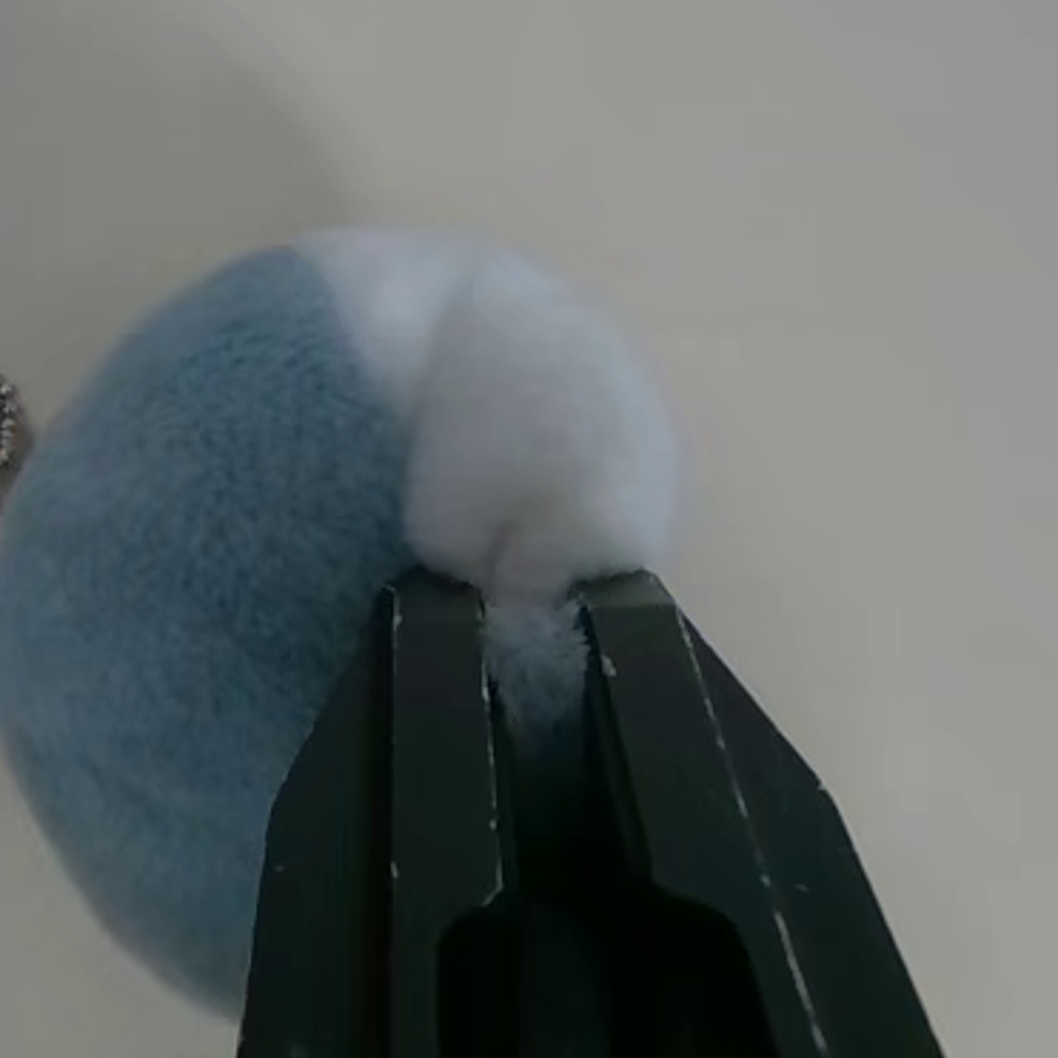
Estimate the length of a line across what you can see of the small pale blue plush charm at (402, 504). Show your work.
Actual span ≈ 6.6 cm
Edge pixels: (27, 789), (621, 340)
Apparent span = √((621 − 27)² + (789 − 340)²) = 745 px
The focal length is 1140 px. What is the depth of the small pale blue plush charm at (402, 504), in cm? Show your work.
Depth = focal length × actual span / apparent span = 1140 × 6.6 / 745 = 10.1 cm
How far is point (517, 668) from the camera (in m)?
0.079
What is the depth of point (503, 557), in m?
0.084
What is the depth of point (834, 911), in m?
0.061
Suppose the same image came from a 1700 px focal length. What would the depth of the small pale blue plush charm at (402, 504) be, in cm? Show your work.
Depth = focal length × actual span / apparent span = 1700 × 6.6 / 745 = 15.1 cm
